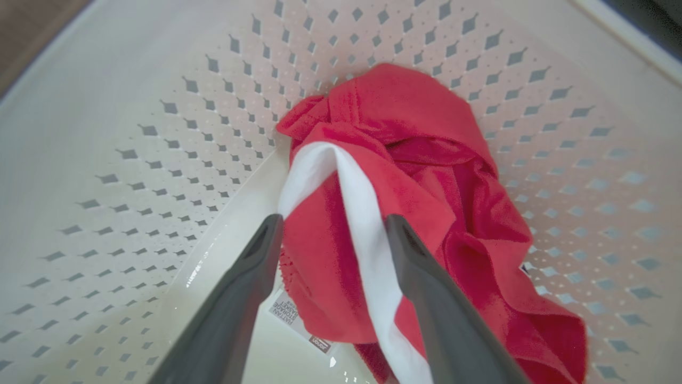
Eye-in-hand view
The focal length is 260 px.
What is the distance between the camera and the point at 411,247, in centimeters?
around 8.9 cm
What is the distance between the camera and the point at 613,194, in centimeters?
around 11.7 cm
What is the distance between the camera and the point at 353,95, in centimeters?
around 15.9 cm
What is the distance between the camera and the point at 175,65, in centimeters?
around 11.5 cm
